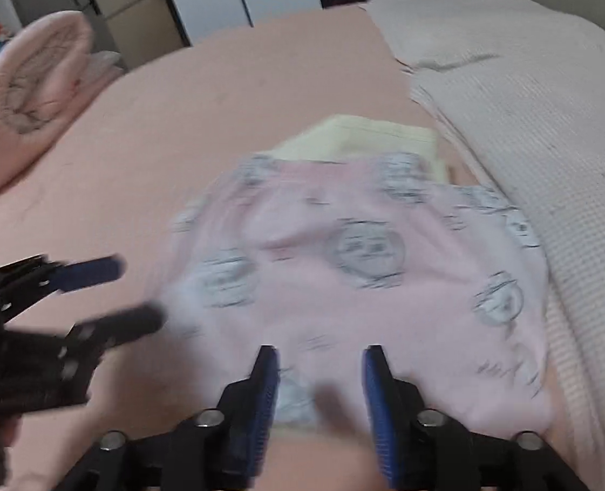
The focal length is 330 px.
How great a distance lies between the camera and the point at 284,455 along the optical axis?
6.97 inches

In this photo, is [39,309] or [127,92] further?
[127,92]

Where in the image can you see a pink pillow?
(27, 94)

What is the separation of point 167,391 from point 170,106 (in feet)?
1.82

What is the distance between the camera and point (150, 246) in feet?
1.09

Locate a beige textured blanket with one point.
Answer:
(594, 196)

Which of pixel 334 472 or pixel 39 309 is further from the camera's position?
pixel 39 309

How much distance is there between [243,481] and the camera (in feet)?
0.22

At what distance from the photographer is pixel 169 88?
674 millimetres

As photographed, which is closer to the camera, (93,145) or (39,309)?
(39,309)

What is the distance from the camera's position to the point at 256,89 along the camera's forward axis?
1.683 feet

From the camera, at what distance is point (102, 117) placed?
730mm

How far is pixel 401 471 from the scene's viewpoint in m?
0.07

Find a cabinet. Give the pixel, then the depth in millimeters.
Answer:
(135, 13), 1422 millimeters

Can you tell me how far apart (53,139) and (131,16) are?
1.31 metres

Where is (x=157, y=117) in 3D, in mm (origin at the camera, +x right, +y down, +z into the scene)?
(-285, -252, 573)

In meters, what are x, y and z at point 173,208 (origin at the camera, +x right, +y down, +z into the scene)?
(-0.149, -0.043, 0.363)

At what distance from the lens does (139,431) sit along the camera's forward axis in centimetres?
20.1

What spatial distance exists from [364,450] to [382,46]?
61.2 cm

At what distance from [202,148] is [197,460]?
42.7 cm
